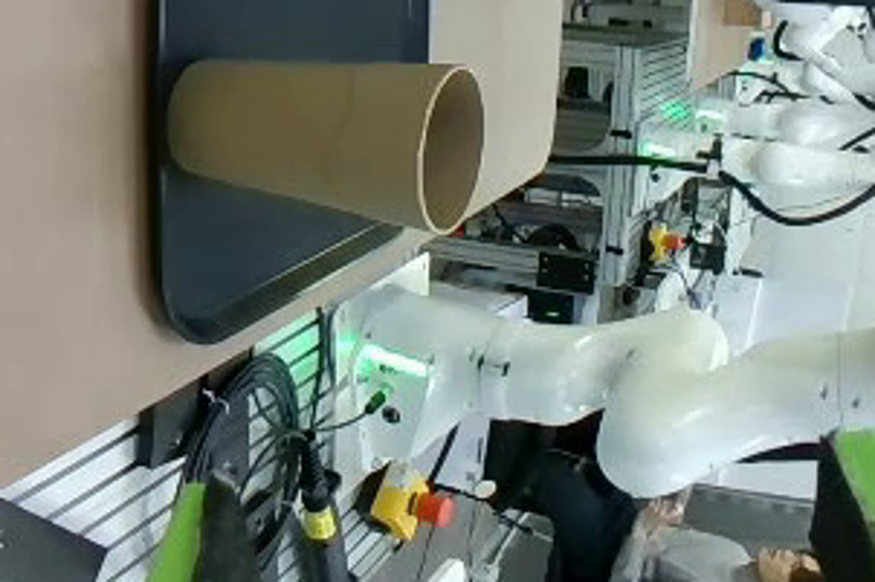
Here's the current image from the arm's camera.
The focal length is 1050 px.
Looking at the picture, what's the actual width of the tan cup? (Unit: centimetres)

7.0

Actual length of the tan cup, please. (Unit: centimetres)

16.9

